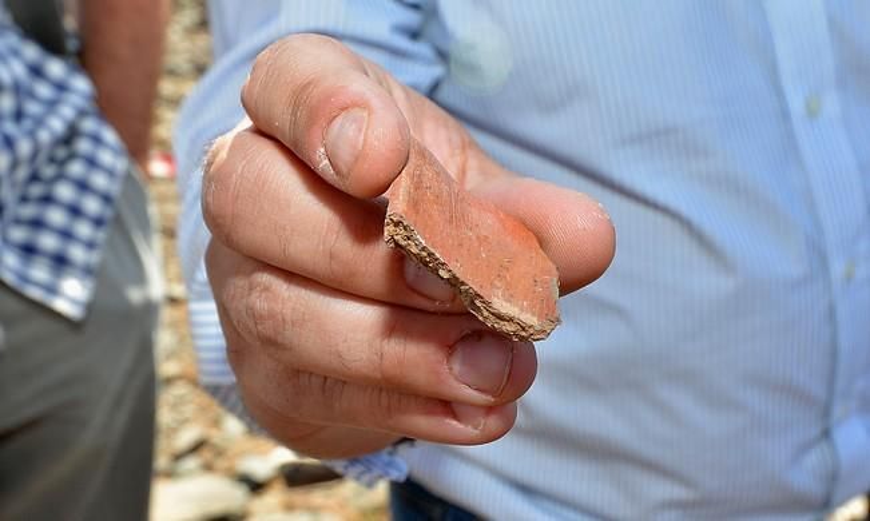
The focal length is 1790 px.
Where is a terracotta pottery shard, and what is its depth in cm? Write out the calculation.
Location: (472, 250)
Endpoints: (397, 178), (555, 325)
Apparent size = √((555 − 397)² + (325 − 178)²) = 216 px
Real size ≈ 4.3 cm
Distance from the camera = focal length × real size ÷ apparent size = 1790 × 4.3 ÷ 216 = 35.6 cm
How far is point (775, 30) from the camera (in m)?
0.492
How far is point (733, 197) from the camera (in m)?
0.490
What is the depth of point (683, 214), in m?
0.483
